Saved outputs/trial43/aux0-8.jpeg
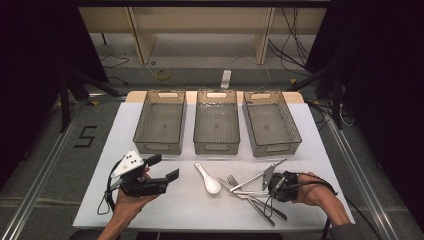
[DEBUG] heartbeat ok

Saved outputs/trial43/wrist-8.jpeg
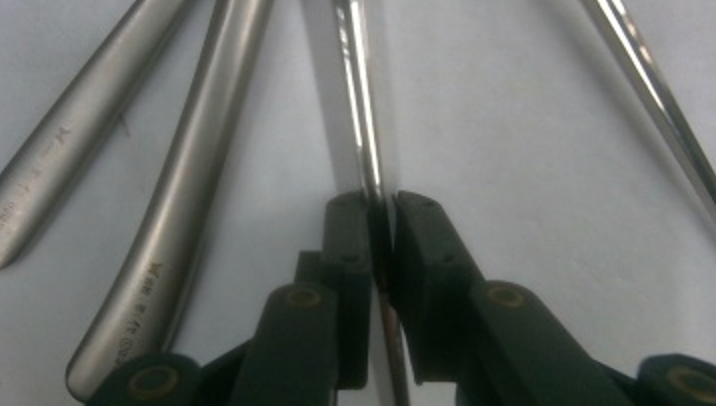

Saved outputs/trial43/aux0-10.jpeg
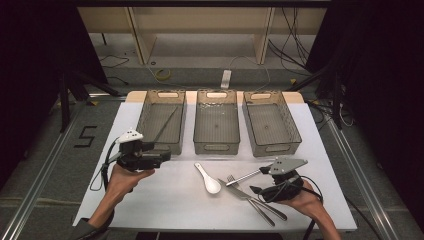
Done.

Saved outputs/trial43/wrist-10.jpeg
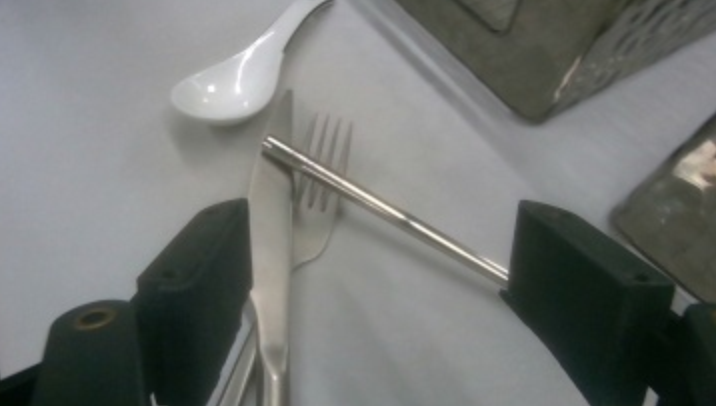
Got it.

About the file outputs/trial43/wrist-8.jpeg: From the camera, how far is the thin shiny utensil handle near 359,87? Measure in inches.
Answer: 4.1 inches
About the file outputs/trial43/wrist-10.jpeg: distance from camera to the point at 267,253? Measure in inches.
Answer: 6.6 inches
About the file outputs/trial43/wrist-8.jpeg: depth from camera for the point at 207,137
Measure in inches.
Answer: 3.8 inches
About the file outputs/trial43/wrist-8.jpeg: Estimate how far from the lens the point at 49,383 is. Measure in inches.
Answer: 4.1 inches
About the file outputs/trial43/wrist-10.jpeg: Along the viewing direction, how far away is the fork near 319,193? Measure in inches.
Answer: 7.7 inches
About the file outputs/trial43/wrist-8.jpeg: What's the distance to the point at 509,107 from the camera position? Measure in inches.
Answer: 4.5 inches
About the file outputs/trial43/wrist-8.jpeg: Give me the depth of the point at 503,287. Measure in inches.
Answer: 2.8 inches
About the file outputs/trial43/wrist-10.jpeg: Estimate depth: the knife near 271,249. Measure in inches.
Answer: 6.6 inches
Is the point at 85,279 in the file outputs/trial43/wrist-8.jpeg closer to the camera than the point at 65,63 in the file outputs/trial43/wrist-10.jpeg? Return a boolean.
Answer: true
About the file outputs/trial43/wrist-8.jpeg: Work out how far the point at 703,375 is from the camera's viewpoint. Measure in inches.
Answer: 2.2 inches
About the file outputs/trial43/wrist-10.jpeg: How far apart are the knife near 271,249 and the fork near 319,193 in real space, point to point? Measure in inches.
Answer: 1.5 inches
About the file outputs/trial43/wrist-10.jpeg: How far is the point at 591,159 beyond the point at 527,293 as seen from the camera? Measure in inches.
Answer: 4.8 inches
